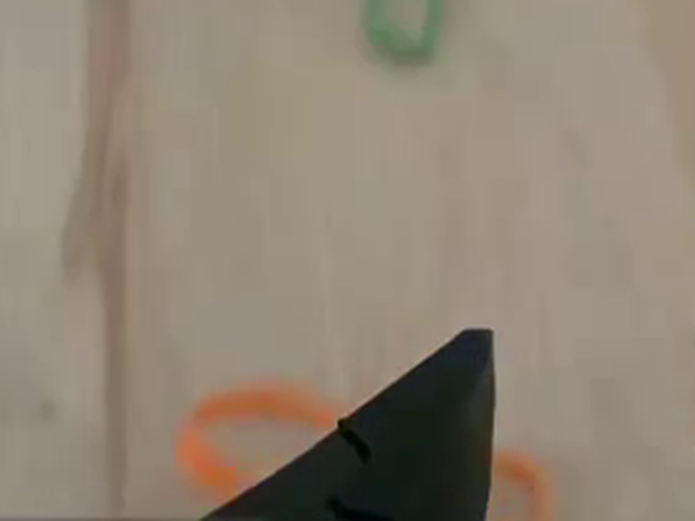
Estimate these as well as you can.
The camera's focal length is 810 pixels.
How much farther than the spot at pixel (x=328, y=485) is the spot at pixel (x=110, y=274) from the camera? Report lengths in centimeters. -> 13.1
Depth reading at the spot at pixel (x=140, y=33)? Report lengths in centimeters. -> 22.1
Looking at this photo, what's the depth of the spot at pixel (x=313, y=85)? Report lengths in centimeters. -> 21.3
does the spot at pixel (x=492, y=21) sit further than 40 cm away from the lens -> No.
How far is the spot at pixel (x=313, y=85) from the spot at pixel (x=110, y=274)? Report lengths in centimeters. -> 6.8
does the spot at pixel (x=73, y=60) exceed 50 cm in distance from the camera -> No.
